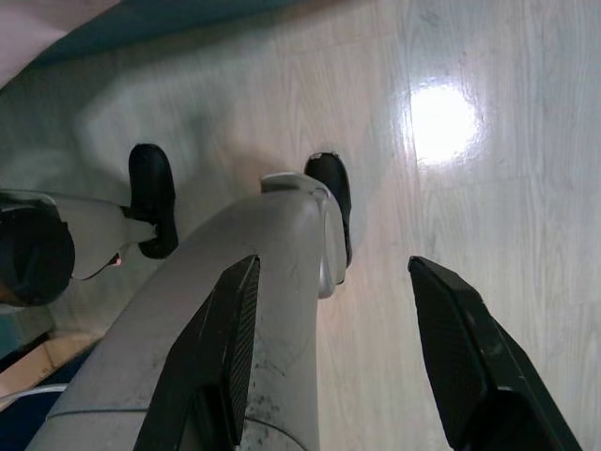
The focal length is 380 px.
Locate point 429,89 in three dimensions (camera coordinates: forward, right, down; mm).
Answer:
(558, 197, -194)

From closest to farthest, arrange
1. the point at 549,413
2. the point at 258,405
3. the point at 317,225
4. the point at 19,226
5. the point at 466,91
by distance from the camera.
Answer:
1. the point at 549,413
2. the point at 258,405
3. the point at 317,225
4. the point at 19,226
5. the point at 466,91

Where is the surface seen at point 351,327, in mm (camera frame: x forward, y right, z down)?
(667, 96, 190)

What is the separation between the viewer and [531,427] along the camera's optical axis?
0.063 m

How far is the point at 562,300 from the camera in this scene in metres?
0.615

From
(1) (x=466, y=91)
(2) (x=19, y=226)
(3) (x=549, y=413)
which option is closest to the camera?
(3) (x=549, y=413)

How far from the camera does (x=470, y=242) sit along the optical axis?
608 millimetres

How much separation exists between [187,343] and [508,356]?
6.3 centimetres

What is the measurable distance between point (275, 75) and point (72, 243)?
37.1 centimetres

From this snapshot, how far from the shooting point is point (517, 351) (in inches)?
2.85

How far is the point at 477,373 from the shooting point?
0.070m

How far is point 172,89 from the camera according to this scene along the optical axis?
0.593m

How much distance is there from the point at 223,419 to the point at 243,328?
1.9cm

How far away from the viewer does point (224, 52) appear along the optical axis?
0.571 m

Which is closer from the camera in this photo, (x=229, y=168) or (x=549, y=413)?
(x=549, y=413)

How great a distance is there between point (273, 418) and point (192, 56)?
58.2 centimetres

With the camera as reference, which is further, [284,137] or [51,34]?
[284,137]

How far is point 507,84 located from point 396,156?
0.187m

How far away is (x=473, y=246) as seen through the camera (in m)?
0.608

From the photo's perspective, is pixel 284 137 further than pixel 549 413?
Yes

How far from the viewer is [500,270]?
0.614 metres

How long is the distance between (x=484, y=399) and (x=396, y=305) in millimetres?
606

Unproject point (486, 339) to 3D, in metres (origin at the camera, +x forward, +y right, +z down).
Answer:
(0.074, 0.037, 0.024)
